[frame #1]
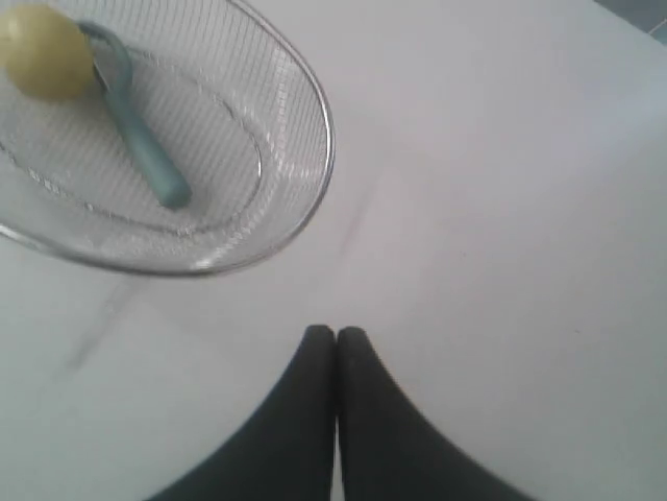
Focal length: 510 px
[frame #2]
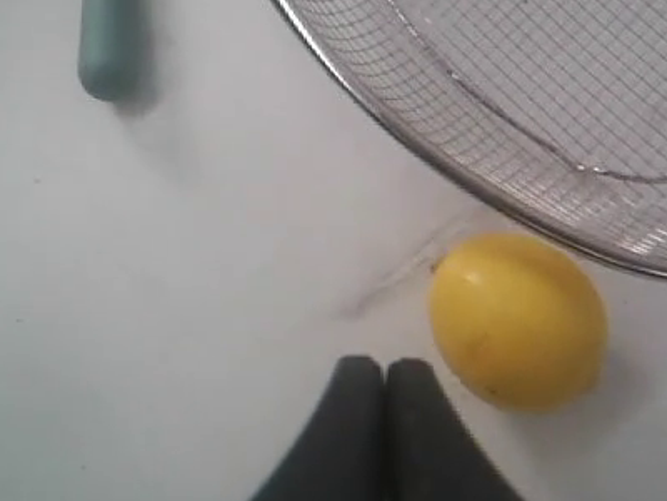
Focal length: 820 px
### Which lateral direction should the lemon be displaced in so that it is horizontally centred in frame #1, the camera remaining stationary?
Right

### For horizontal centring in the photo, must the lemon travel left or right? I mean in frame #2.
Left

